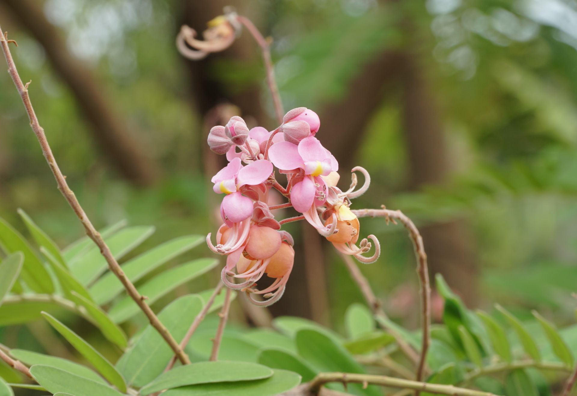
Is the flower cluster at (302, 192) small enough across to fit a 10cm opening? yes
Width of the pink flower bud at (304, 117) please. about 1.1cm
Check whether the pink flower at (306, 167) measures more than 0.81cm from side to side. yes
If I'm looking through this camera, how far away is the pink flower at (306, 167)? about 22.3cm
